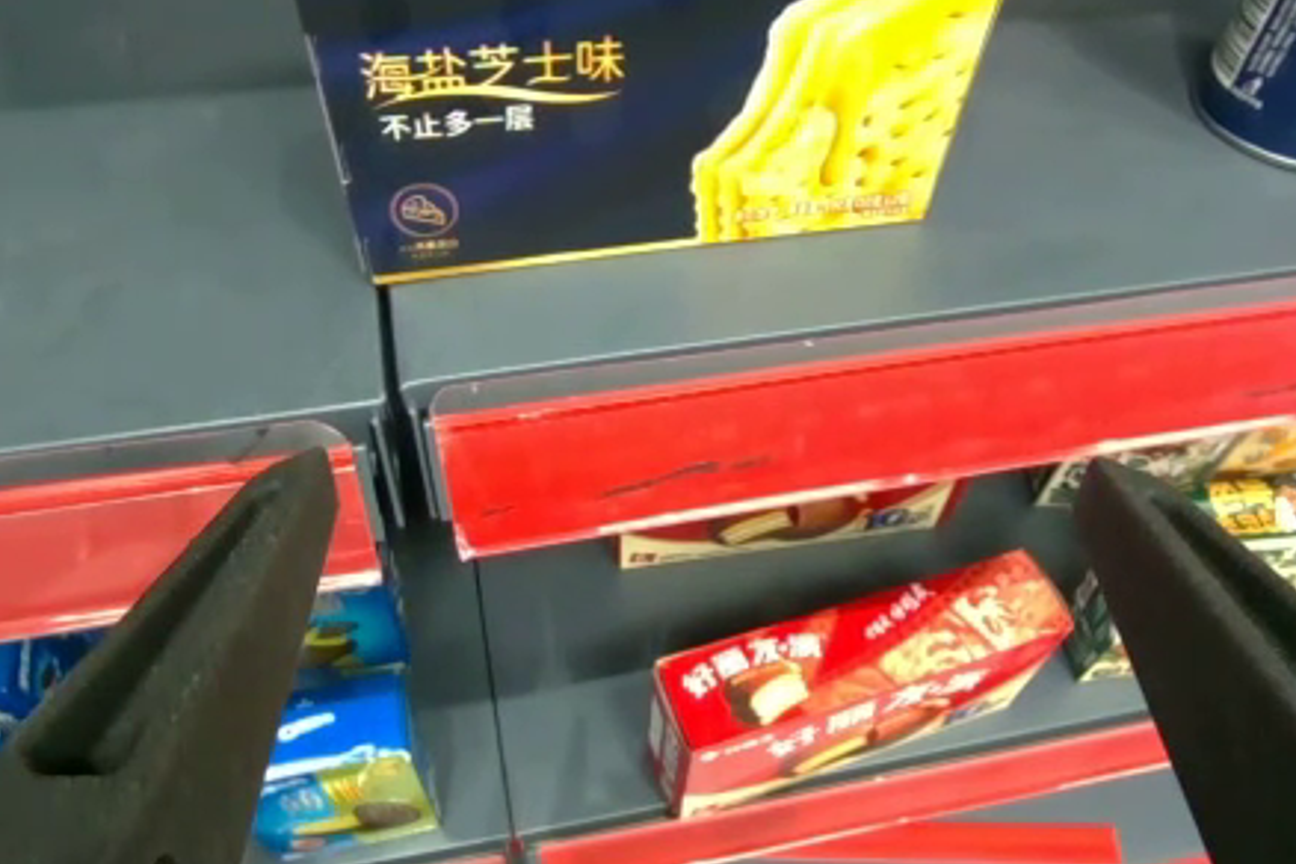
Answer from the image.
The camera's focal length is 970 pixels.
[INFO] the red snack box at (847, 679) maximum length: 9.2 inches
[INFO] depth reading for the red snack box at (847, 679): 19.0 inches
